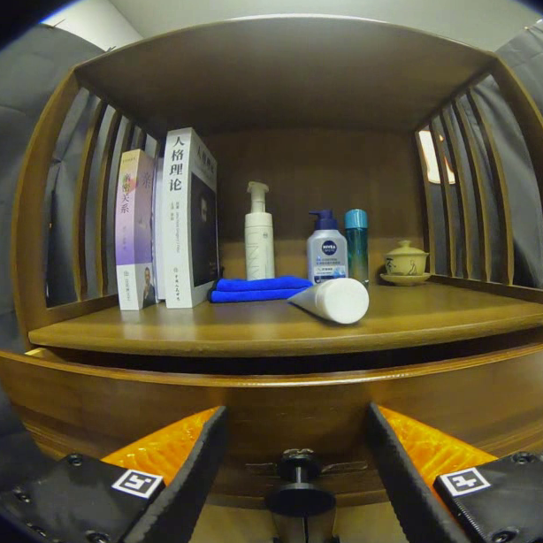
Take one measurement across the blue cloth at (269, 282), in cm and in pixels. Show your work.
Physical size ~ 12.4 cm
Edge pixels: (216, 284), (310, 282)
Size in pixels = sqrt((310 - 216)**2 + (284 - 282)**2) = 94 px
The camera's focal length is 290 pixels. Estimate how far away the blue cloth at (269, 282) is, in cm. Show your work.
Depth = focal length * physical size / size in pixels = 290 * 12.4 / 94 = 38.3 cm
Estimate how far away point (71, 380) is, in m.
0.133
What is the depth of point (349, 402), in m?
0.139
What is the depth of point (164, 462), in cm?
8.2
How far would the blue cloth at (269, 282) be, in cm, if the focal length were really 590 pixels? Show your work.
Depth = focal length * physical size / size in pixels = 590 * 12.4 / 94 = 77.8 cm
